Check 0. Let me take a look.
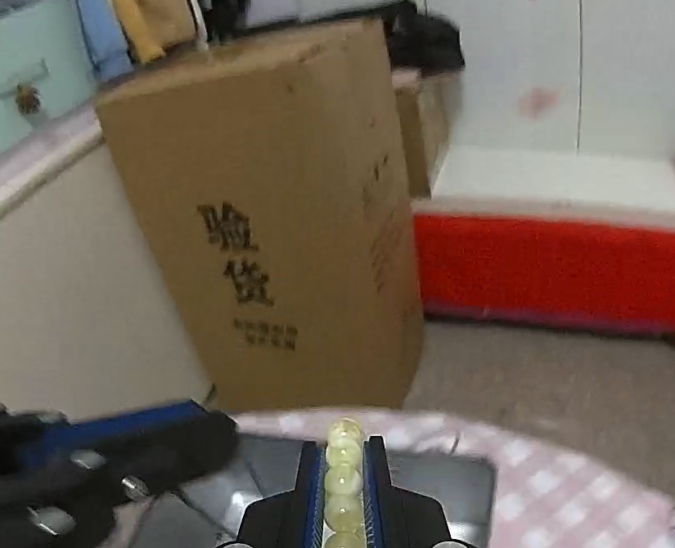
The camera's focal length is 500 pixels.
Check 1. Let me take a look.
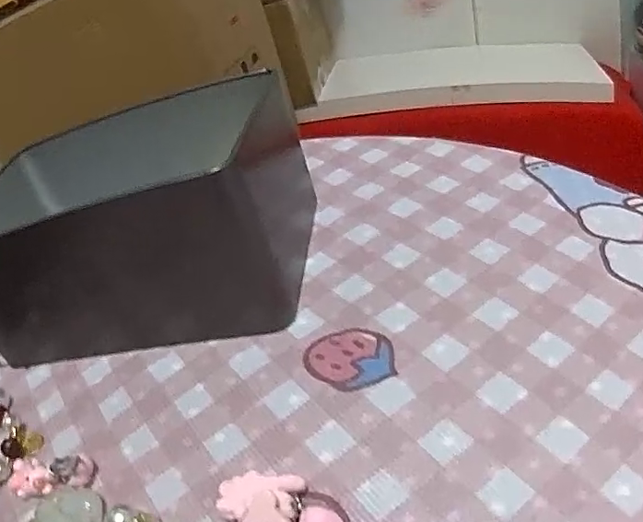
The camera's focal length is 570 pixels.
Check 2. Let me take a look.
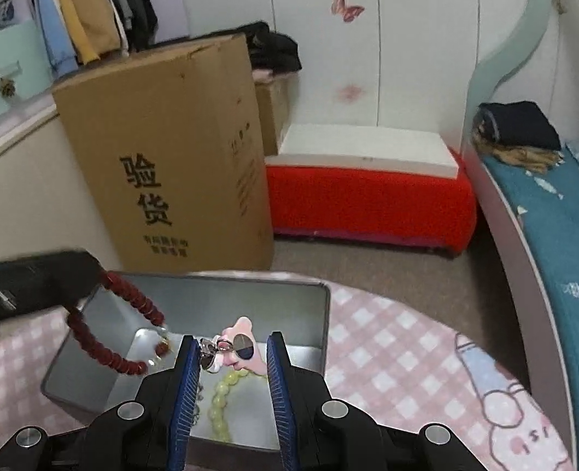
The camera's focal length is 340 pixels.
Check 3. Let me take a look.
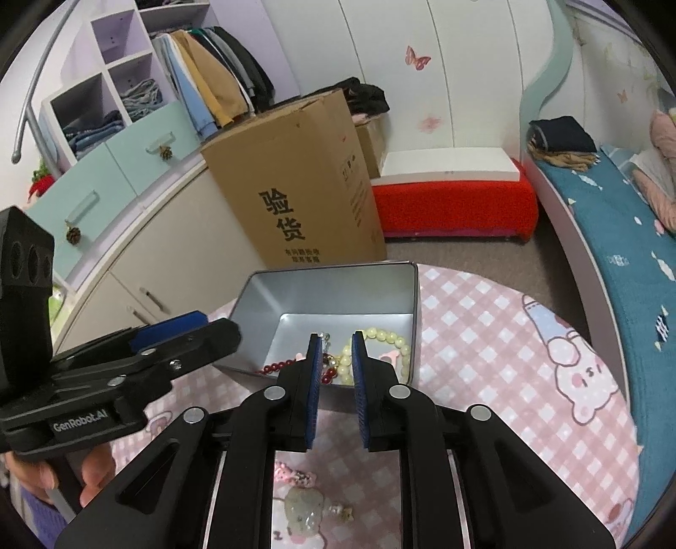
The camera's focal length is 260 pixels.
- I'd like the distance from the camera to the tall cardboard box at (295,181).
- About 750mm.
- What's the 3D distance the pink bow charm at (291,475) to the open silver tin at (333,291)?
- About 156mm.
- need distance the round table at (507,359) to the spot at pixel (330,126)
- About 746mm.
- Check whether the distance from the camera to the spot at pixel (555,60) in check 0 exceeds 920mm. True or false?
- True.
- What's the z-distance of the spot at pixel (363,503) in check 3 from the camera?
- About 132mm.
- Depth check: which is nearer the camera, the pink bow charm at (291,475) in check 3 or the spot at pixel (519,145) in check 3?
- The pink bow charm at (291,475) in check 3.
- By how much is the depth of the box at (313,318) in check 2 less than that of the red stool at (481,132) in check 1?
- 954mm.
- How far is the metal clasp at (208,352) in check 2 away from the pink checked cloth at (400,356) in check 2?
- About 149mm.
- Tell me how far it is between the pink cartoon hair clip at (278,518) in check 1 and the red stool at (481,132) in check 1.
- About 1128mm.
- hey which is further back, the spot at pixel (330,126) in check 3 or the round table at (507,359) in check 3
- The spot at pixel (330,126) in check 3.
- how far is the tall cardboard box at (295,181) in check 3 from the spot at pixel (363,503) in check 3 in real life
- About 779mm.
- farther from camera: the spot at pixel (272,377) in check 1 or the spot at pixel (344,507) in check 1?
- The spot at pixel (272,377) in check 1.
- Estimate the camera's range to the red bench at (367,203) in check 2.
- About 1171mm.
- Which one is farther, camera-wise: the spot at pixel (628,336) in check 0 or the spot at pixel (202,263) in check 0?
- The spot at pixel (628,336) in check 0.
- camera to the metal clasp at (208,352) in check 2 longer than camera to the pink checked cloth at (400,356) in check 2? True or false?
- False.
